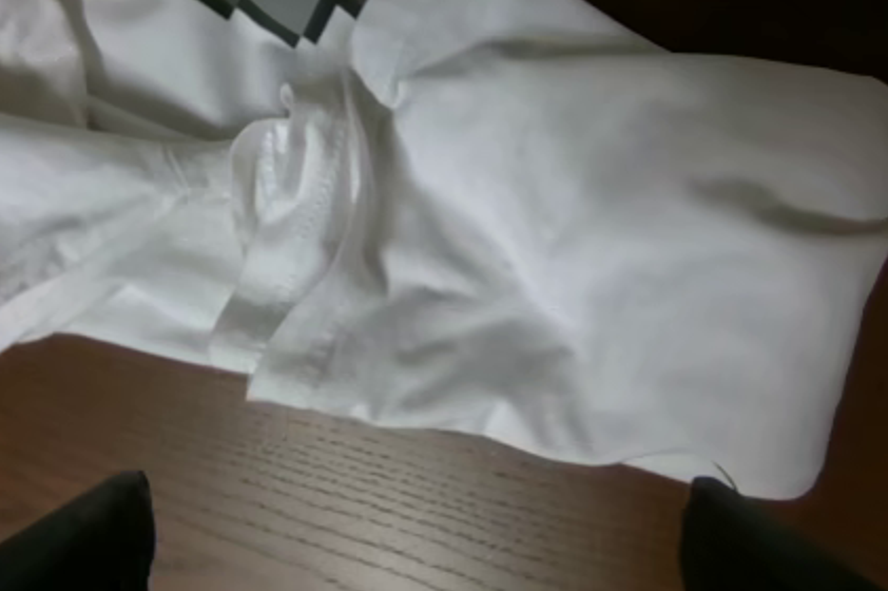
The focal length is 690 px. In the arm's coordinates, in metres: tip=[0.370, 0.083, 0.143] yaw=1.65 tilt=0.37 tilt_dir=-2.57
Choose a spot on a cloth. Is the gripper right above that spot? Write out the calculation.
Cloth: pixel (515, 229)
Spot straight below the gripper: (491, 346)
Error right in the picture: about 0.006 m
Error up in the picture: about 0.038 m
Picture right, in the arm's axes = (cos(yaw), sin(yaw)) = (cos(1.65), sin(1.65)) = (-0.079, 0.997)
Picture up, in the arm's axes = (-sin(yaw), cos(yaw)) = (-0.997, -0.079)
Move = error right * picture right + error up * picture up = 0.006 * (-0.079, 0.997) + 0.038 * (-0.997, -0.079) = (-0.038, 0.003) m
New position = tip + move = (0.370, 0.083) + (-0.038, 0.003) = (0.332, 0.086) m
Distance to move = sqrt((-0.038)^2 + 0.003^2) = 0.038 m
Lined up (within 0.02 m)? 0.038 >= 0.02, so no
